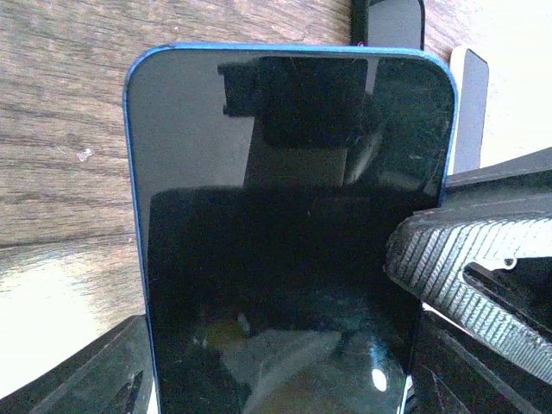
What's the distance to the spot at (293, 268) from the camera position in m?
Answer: about 0.083m
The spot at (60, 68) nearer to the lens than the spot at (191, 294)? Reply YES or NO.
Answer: NO
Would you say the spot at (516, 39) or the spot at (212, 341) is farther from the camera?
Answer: the spot at (516, 39)
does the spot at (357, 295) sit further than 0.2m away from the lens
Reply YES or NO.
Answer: NO
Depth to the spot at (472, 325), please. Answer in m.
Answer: about 0.075m
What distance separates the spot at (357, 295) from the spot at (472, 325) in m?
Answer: about 0.026m
